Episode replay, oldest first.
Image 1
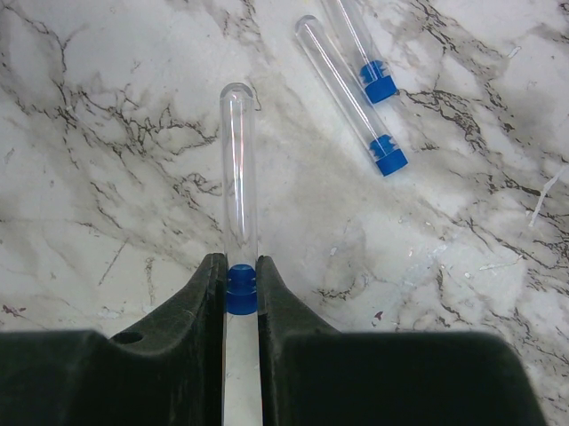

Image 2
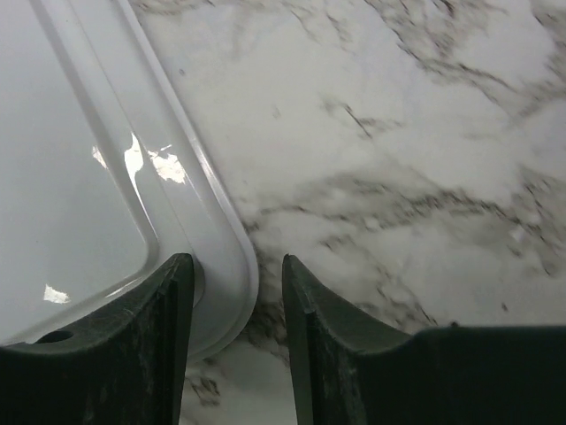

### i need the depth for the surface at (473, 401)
1.2 in

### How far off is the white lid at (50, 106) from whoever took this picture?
6.0 in

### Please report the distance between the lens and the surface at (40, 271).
6.0 in

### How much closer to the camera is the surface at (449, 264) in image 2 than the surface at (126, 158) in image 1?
1.3 in

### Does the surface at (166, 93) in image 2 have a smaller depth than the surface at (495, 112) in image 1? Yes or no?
yes

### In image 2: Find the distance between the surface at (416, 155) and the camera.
6.4 in

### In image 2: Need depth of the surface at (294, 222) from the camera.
6.3 in

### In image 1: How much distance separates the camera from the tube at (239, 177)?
7.6 in

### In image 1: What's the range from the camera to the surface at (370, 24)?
7.3 in

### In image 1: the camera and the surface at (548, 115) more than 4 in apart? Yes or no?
yes

